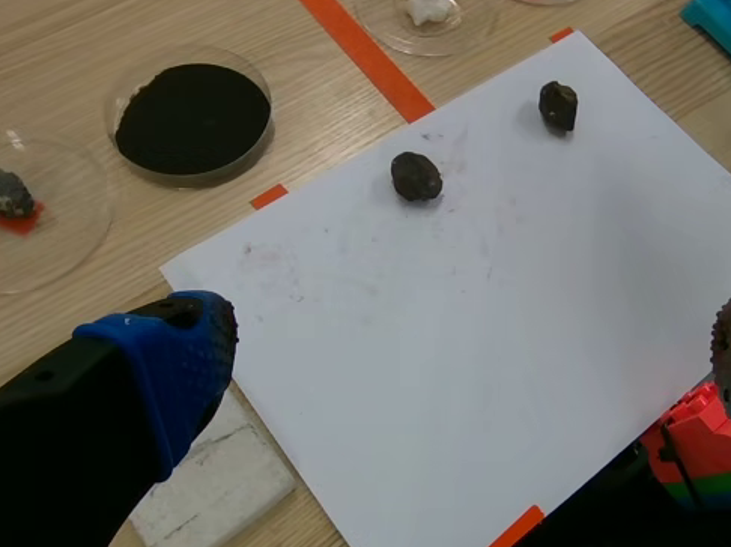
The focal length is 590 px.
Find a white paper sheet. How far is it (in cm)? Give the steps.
Location: (447, 359)
Opposite edges: (394, 134), (617, 451)
Size in pixels = √((617 - 394)² + (451 - 134)²) = 388 px
Physical size ≈ 20.7 cm
Depth = focal length × physical size / size in pixels = 590 × 20.7 / 388 = 31.5 cm
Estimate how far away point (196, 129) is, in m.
0.321
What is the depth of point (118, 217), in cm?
30.1
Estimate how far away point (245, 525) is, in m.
0.246
